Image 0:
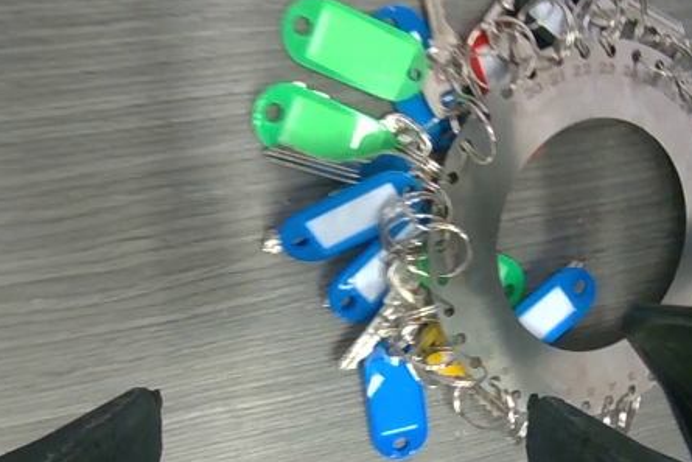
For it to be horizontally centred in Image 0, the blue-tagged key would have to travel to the left.
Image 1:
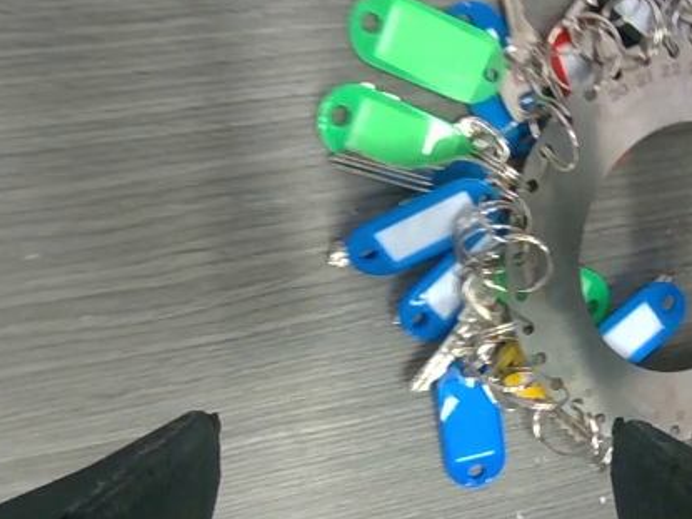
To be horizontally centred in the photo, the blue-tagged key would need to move left.
